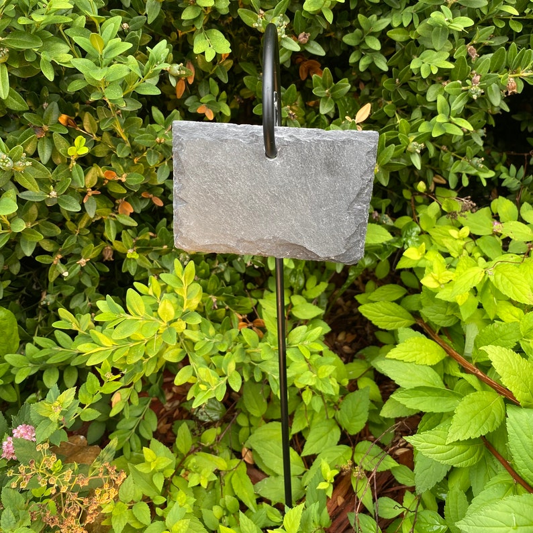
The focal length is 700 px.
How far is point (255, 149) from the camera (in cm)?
45.4
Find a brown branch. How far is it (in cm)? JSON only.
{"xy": [467, 364], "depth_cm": 64.6}
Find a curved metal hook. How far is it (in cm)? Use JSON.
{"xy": [270, 89], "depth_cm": 43.9}
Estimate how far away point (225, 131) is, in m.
0.458
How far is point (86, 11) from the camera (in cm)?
55.1
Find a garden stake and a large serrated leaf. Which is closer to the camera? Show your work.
Garden stake: at (273, 195), depth ≈ 46.1 cm
Large serrated leaf: at (447, 450), depth ≈ 58.6 cm
Comparison: 46.1 < 58.6
Answer: garden stake
